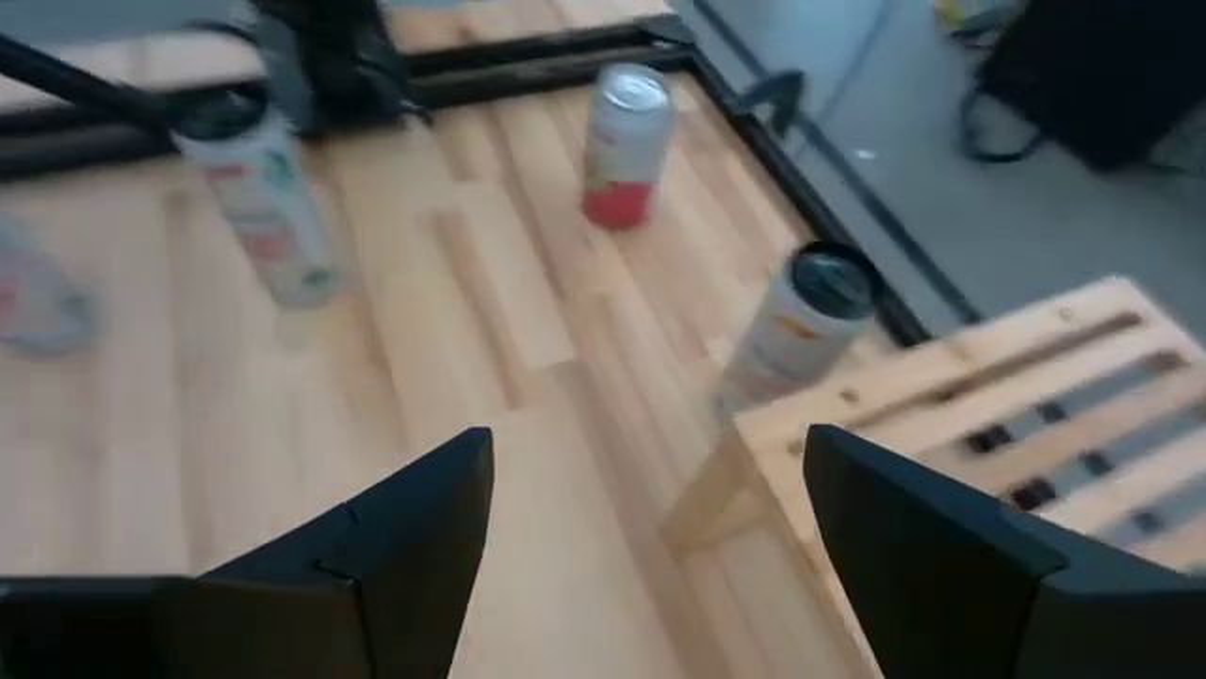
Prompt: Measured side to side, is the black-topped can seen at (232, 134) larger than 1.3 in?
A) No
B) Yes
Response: B

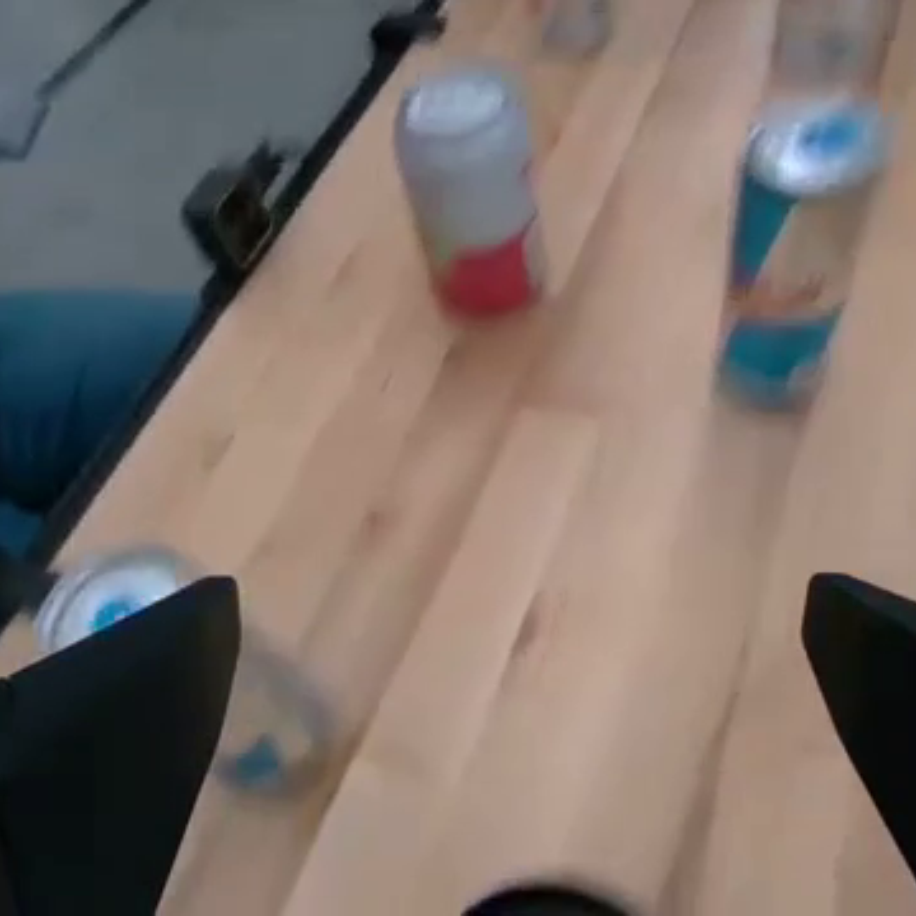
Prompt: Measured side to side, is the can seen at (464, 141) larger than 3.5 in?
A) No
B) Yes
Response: A

